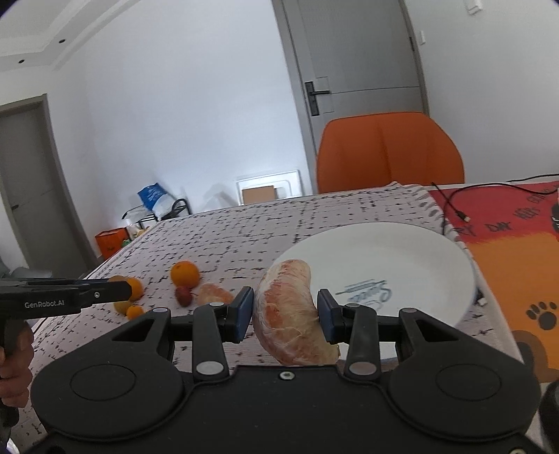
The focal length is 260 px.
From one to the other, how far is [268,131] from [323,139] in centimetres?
104.7

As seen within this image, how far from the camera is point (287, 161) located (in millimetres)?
1752

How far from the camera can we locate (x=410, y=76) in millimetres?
1345

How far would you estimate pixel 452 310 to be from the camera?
0.172 meters

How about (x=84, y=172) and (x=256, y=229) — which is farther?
(x=84, y=172)

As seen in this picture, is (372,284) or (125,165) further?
(125,165)

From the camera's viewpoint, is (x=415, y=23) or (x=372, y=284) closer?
(x=372, y=284)

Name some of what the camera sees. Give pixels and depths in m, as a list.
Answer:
- white plate (419,251): 0.263 m
- peeled pomelo segment (289,314): 0.112 m
- small red fruit (183,295): 0.295 m

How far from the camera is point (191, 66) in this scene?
1532mm

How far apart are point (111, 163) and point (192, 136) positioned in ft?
3.078

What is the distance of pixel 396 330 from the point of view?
0.270 ft

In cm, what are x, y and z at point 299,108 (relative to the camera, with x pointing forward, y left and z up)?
(156.9, -8.0, 79.5)

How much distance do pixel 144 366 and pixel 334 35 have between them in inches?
72.23

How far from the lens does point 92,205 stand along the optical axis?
7.251 feet

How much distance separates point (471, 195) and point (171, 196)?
6.765ft

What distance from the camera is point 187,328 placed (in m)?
0.084

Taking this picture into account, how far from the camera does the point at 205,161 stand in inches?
72.75

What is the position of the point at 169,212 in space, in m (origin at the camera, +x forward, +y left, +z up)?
(1.886, 0.916, 0.143)
